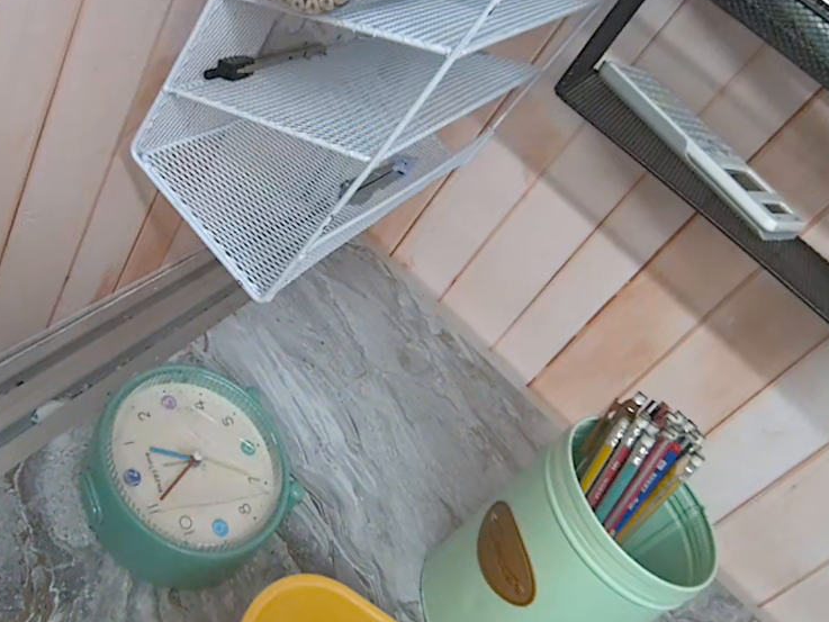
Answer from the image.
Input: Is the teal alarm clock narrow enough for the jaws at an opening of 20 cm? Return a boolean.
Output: true
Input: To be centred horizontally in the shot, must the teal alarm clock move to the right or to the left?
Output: right
